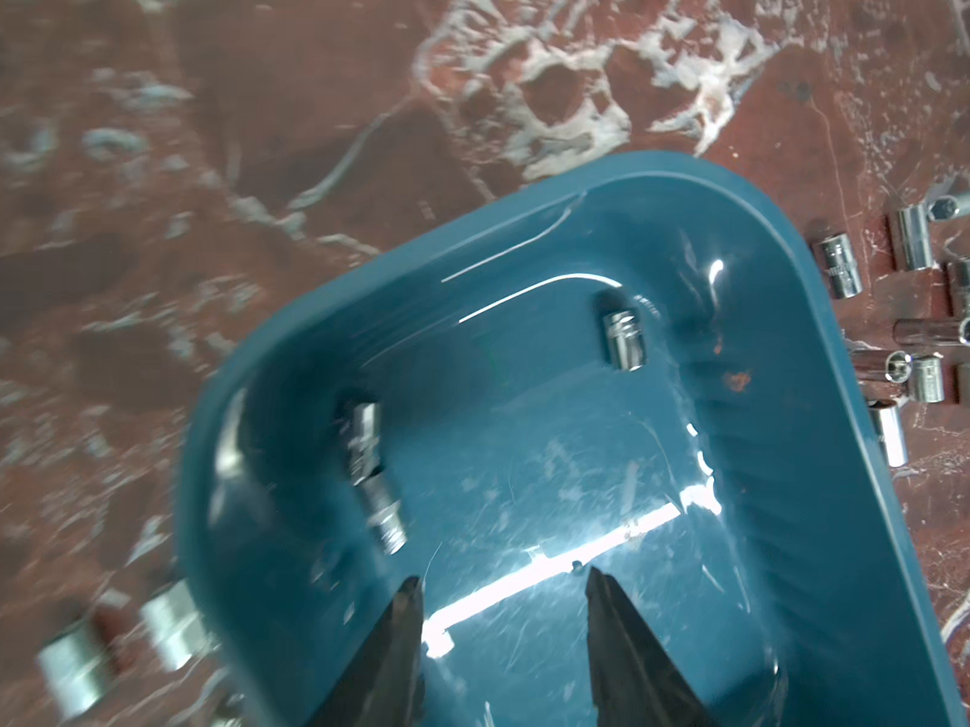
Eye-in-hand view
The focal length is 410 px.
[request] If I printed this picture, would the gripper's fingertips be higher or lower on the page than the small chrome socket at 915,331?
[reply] lower
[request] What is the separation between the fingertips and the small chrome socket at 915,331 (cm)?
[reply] 21.5
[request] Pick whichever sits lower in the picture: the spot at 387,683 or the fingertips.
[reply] the spot at 387,683
